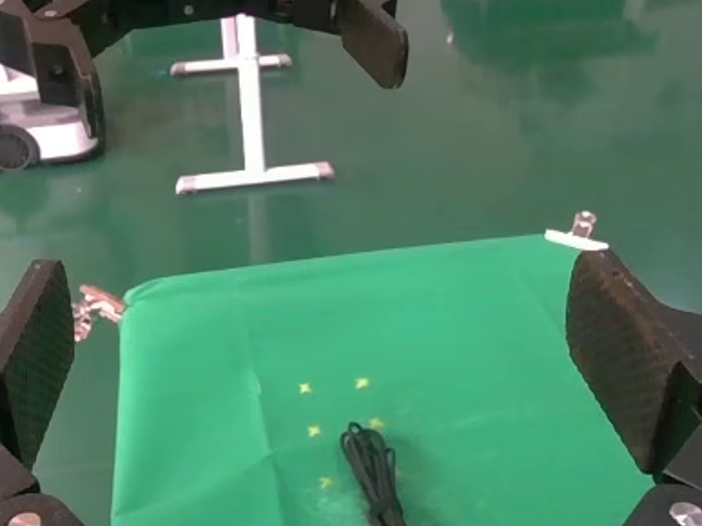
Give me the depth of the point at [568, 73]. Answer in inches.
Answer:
about 62.3 in
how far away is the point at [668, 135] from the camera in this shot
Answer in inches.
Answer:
about 52.8 in
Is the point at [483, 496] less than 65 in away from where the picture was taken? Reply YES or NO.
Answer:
YES
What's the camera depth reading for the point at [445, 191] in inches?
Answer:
about 46.6 in
